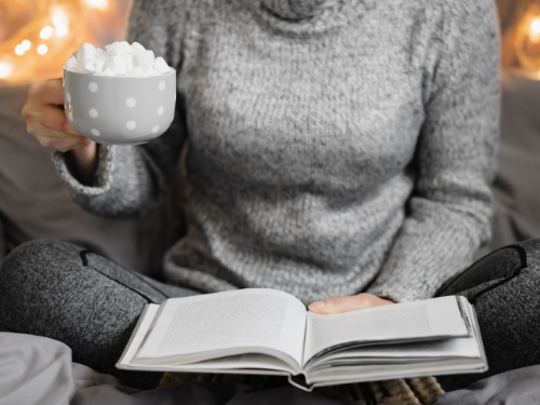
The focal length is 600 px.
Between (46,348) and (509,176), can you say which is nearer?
(46,348)

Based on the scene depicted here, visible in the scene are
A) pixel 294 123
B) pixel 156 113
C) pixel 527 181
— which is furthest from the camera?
pixel 527 181

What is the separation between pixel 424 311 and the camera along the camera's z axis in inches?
26.1

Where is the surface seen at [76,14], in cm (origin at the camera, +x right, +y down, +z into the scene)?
(-43, -42, 134)

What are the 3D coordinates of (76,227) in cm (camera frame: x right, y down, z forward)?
(-35, 4, 108)

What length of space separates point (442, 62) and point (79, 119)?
0.53 metres

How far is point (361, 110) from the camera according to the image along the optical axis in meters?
0.85

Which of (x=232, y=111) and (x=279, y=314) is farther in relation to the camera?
(x=232, y=111)

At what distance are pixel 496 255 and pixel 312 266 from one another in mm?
273

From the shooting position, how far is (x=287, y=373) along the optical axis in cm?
59

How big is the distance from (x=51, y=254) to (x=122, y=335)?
0.16 metres

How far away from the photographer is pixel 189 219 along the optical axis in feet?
3.44

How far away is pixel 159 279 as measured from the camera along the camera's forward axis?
1144 mm

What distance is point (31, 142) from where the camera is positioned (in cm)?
111

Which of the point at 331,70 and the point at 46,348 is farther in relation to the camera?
the point at 331,70

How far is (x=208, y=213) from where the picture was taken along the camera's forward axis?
3.20 feet

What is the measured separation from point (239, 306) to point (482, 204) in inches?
18.4

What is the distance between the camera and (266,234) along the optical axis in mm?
905

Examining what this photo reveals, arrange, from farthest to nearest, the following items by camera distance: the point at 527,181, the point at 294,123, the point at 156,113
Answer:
1. the point at 527,181
2. the point at 294,123
3. the point at 156,113

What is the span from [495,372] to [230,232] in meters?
0.44

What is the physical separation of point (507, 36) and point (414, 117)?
632mm

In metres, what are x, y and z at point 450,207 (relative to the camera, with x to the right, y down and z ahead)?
(0.29, 0.01, 0.94)

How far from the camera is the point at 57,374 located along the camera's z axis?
679mm
